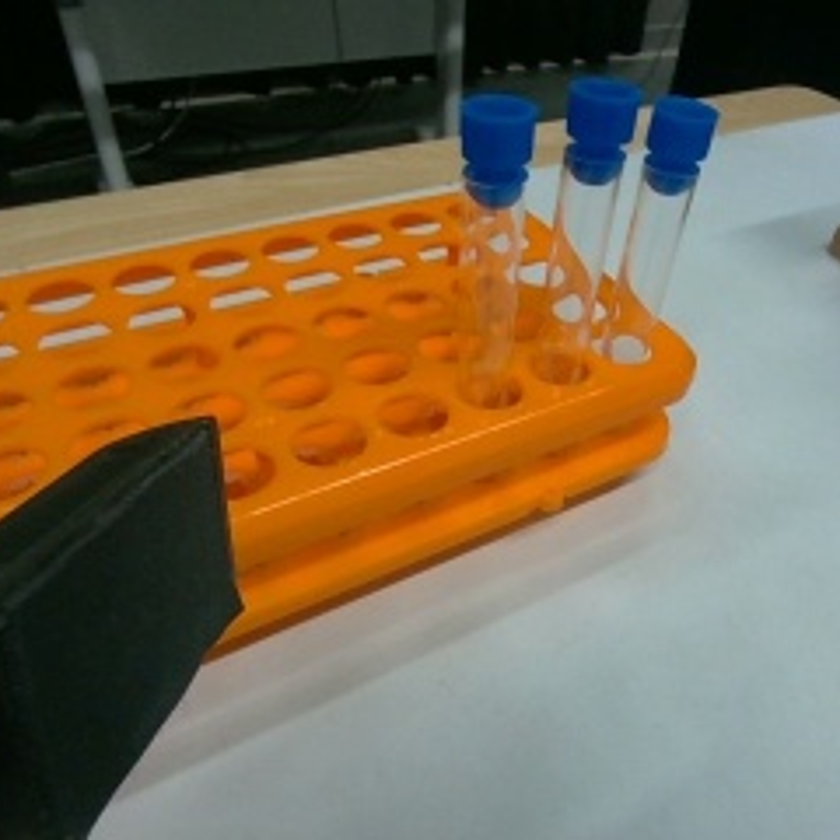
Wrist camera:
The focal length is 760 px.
Toward the blue-capped test tube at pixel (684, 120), does the orange rack at pixel (271, 327) need to move up or down in the image?
Answer:
Up
With respect to the picture, does the blue cap at pixel (498, 113) head down or up to reach the orange rack at pixel (271, 327)?
Answer:
Down
Which way must the blue-capped test tube move to reach the orange rack at pixel (271, 327), left or right?
Answer:
Left
Taking the blue cap at pixel (498, 113) as the fixed target, in which direction, right or left, must the blue-capped test tube travel within the frame?
Answer:
Left
Can you confirm whether the blue cap at pixel (498, 113) is wider than 3cm?
Answer:
No
